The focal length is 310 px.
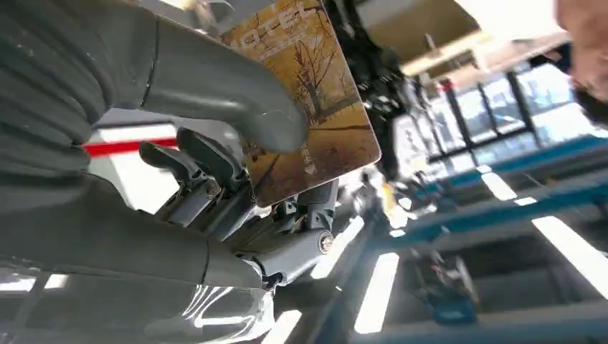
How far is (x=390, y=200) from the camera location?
1967 millimetres

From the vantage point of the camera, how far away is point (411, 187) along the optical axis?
200.4 centimetres

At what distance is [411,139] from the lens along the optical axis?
1893 millimetres

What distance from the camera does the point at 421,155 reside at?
6.260 ft

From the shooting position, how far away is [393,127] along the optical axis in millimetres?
1857

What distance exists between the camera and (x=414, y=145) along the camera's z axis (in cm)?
189.8

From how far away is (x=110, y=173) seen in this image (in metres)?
2.94

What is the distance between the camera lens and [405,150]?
187.4cm

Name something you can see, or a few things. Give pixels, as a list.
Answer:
- yellow-brown printed hotel card (308,94)
